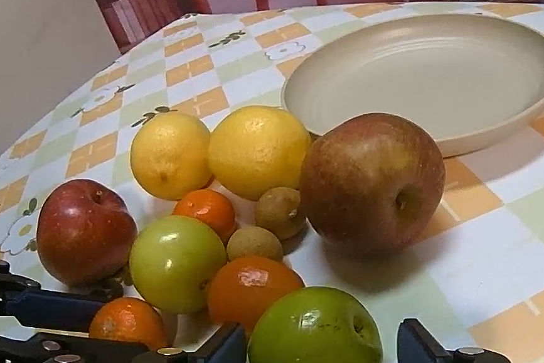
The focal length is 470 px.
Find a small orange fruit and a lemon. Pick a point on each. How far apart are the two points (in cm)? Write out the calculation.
Small orange fruit: at (250, 284), depth ≈ 19.1 cm
Lemon: at (260, 145), depth ≈ 24.9 cm
Offset across the image ≈ 6.7 cm
Depth offset = 24.9 - 19.1 = 5.8 cm
Total distance = √(offset across the image² + depth offset²) = √(6.7² + 5.8²) = 8.9 cm
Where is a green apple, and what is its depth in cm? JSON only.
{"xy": [316, 355], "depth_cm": 13.4}
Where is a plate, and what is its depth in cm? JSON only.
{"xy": [469, 76], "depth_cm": 32.2}
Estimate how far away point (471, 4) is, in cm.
45.6
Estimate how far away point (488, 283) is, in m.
0.197
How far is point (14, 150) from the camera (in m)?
0.489
